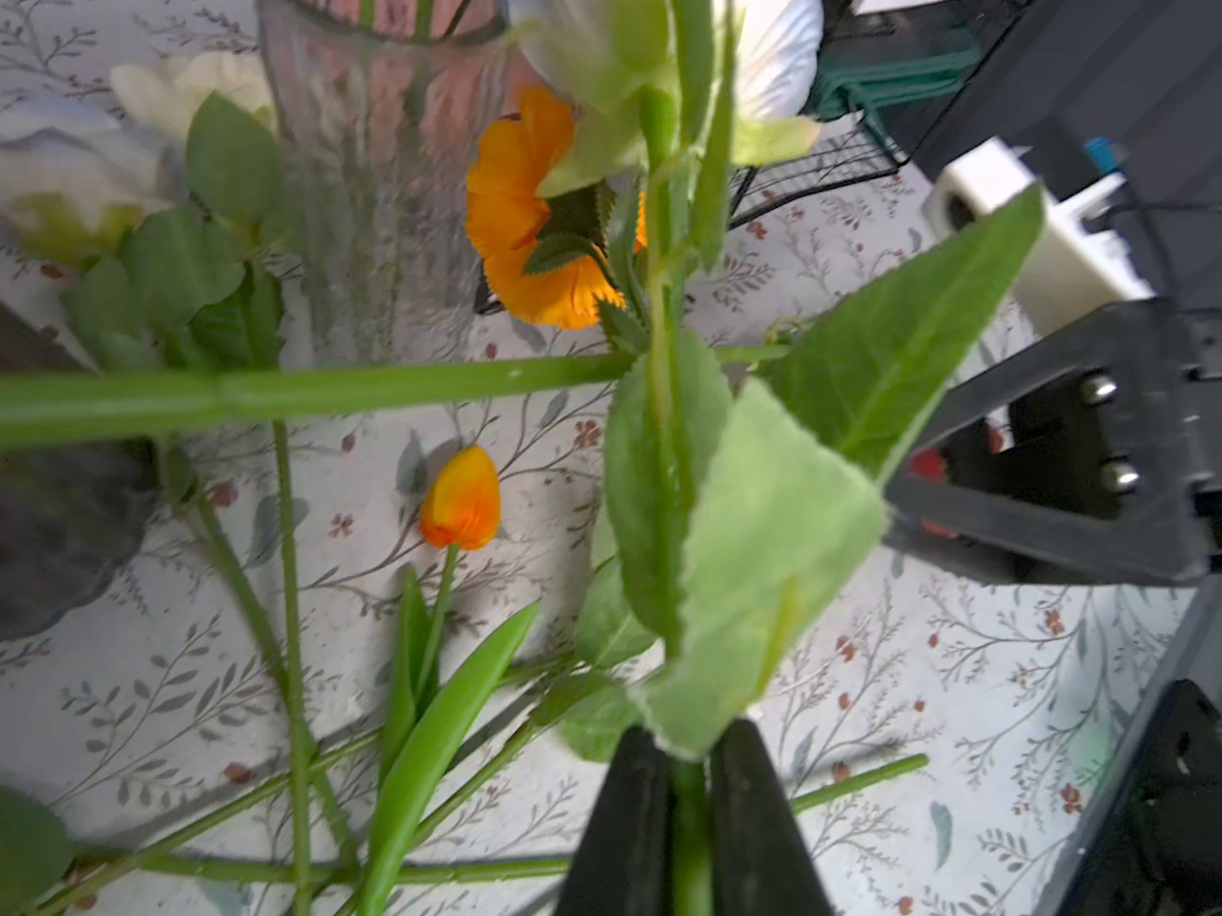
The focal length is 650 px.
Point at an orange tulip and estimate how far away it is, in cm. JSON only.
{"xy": [458, 520], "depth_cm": 28.5}
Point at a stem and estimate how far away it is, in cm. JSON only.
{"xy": [284, 460], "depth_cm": 29.0}
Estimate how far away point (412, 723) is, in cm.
25.2
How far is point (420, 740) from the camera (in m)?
0.240
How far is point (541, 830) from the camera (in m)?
0.267
